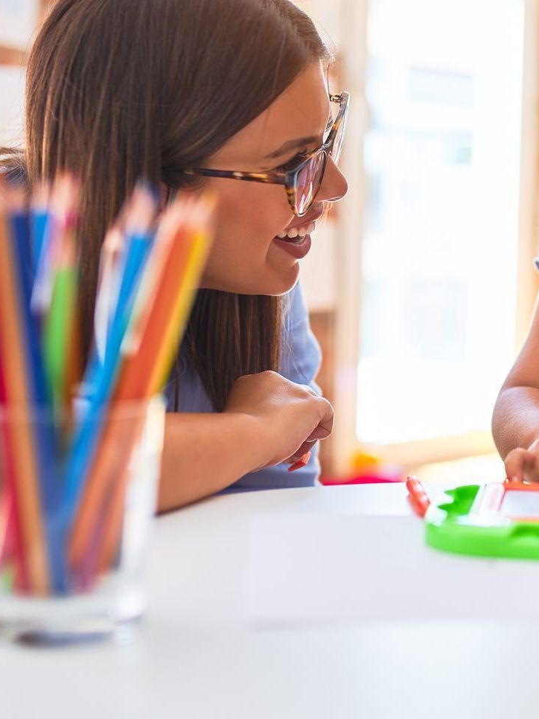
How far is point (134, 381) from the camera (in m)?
0.450
